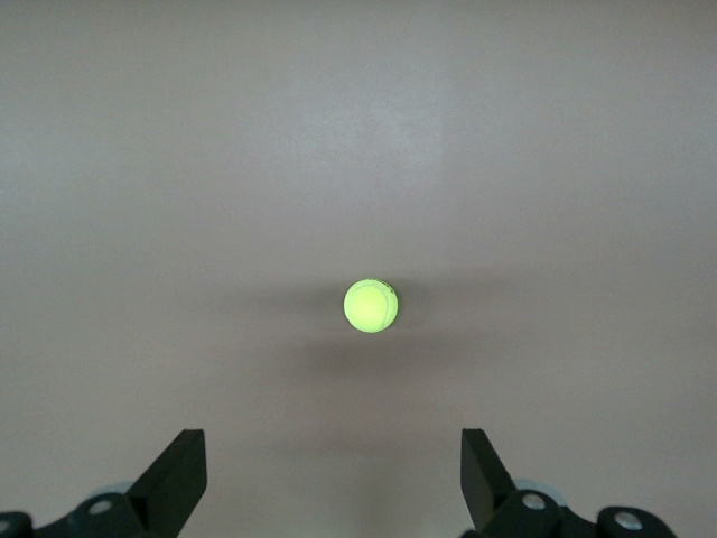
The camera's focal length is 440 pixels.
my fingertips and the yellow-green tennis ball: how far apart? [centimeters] Approx. 32.4 cm
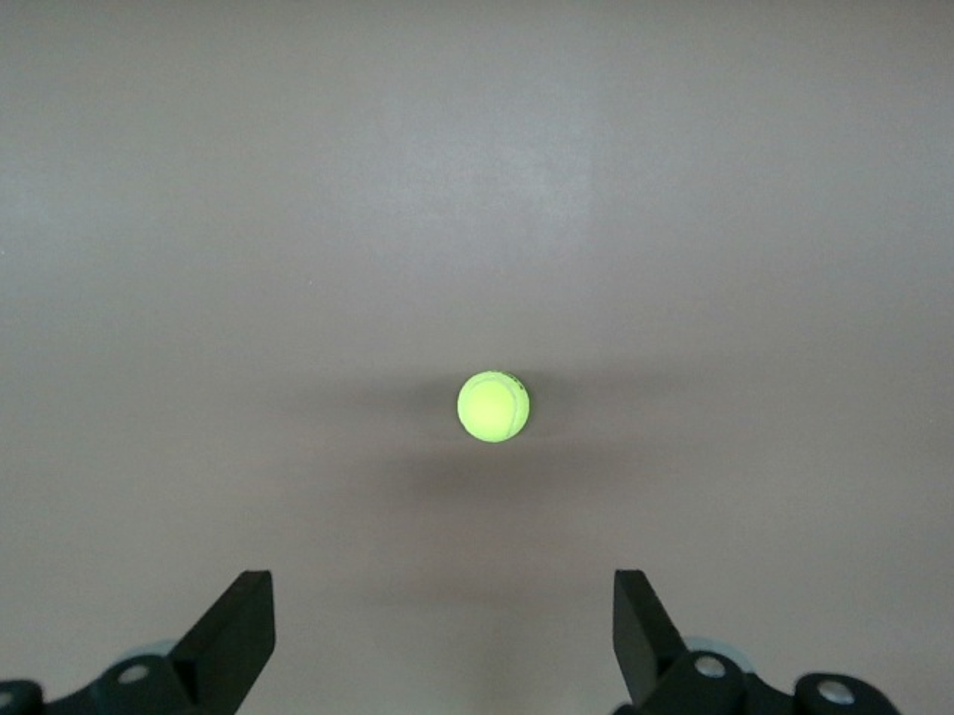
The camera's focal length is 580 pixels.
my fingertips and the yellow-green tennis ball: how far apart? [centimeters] Approx. 32.4 cm
